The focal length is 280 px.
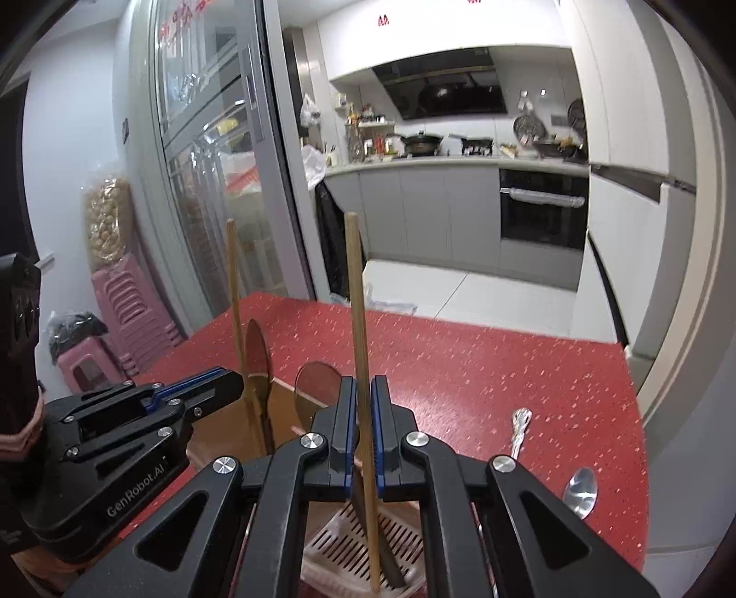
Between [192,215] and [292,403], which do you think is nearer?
[292,403]

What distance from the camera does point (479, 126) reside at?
163.1 centimetres

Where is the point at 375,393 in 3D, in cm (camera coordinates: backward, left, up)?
(-10.6, -0.6, -3.1)

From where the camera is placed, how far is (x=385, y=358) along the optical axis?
1.248 feet

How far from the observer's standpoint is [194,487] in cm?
5.3

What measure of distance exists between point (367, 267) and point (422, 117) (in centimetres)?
133.4

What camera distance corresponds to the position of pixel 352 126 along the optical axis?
6.433 feet

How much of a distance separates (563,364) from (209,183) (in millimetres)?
875

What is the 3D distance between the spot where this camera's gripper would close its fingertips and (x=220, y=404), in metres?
0.078

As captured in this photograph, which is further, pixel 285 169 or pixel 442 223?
pixel 442 223

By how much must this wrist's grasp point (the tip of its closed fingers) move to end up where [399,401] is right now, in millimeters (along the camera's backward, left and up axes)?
(-179, -43, -62)

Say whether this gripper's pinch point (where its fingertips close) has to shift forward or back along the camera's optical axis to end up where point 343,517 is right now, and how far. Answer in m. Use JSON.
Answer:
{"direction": "forward", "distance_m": 0.052}

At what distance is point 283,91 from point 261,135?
0.101 metres

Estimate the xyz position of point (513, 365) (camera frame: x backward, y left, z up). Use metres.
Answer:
(-0.321, -0.195, -0.065)

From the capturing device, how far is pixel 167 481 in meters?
0.074

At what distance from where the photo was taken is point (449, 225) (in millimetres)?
1746

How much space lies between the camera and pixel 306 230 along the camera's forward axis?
0.534m

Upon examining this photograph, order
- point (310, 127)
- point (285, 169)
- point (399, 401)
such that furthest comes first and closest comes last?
point (310, 127) → point (285, 169) → point (399, 401)

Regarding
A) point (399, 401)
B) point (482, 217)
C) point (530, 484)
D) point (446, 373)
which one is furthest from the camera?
point (482, 217)

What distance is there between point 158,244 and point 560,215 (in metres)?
1.998

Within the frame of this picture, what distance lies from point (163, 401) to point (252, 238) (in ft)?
2.271

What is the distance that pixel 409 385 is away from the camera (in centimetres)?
32.9

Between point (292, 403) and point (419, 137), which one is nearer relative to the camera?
point (292, 403)

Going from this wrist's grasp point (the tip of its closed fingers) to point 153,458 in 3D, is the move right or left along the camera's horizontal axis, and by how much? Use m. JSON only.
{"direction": "left", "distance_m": 0.077}

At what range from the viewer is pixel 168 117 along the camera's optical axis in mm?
618

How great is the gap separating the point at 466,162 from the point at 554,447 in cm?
168.5

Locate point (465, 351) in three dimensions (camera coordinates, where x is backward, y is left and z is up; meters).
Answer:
(-0.364, -0.142, -0.050)
